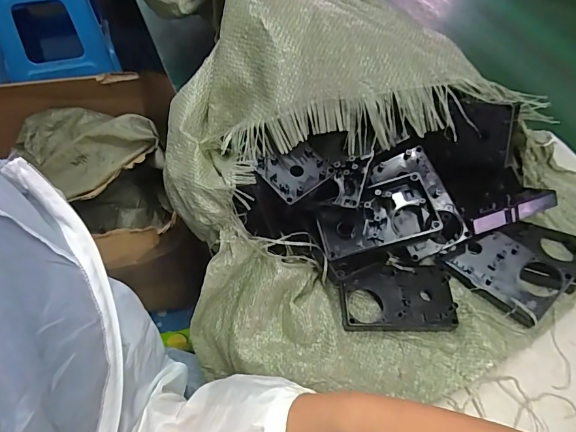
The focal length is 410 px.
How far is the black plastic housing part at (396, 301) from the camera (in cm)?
37.0
